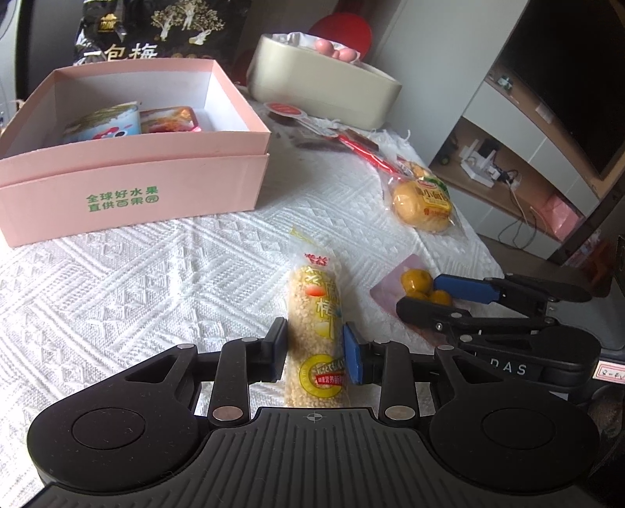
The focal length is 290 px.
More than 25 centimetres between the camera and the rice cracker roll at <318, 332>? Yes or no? No.
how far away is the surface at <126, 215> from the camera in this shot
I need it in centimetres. About 16.5 centimetres.
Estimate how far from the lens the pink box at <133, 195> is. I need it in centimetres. About 15.7 centimetres.
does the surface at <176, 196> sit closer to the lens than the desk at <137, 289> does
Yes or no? No.
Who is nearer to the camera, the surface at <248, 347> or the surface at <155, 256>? The surface at <248, 347>.
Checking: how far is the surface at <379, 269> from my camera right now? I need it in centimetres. About 23.6 centimetres.
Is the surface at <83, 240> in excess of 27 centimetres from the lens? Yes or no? No.
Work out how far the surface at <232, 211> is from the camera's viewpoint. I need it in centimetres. About 21.3 centimetres.
